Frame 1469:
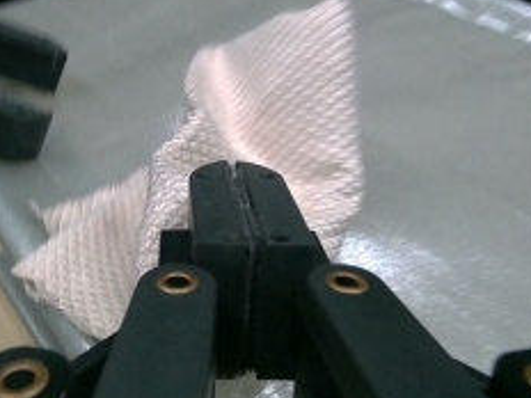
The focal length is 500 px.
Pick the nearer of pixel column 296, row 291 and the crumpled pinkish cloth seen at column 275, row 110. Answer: Pixel column 296, row 291
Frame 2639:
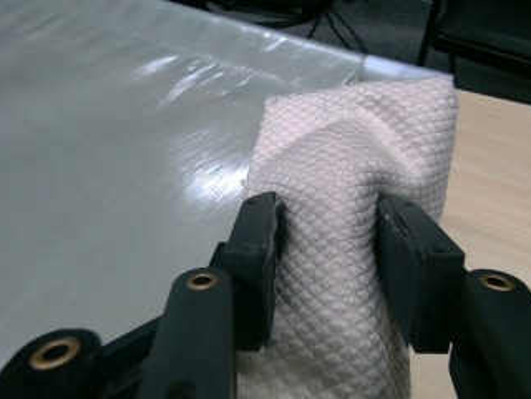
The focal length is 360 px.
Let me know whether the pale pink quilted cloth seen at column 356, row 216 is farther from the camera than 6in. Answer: No
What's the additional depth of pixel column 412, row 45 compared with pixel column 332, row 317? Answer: 54.9in
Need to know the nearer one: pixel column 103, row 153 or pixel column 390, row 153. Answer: Pixel column 390, row 153
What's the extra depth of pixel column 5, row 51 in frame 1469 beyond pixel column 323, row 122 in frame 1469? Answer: 1.3in
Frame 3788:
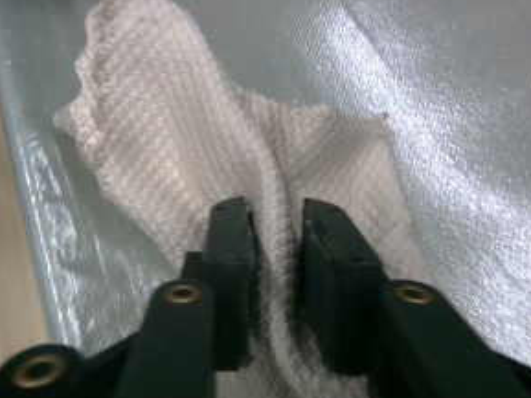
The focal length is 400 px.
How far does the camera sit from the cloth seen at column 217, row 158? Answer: 6.2in
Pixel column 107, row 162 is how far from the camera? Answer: 6.3in
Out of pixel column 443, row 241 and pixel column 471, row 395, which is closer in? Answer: Pixel column 471, row 395
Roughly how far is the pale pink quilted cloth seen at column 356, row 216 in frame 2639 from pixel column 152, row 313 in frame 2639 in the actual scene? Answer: 10.1in
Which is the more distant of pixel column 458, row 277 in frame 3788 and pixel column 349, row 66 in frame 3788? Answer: Pixel column 349, row 66 in frame 3788
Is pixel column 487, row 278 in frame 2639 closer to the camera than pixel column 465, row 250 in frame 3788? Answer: Yes
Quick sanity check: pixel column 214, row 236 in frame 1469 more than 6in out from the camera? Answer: No
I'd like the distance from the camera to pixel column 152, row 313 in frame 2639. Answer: 11.9in
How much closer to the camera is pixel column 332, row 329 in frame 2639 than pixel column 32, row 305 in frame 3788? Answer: 7.6in
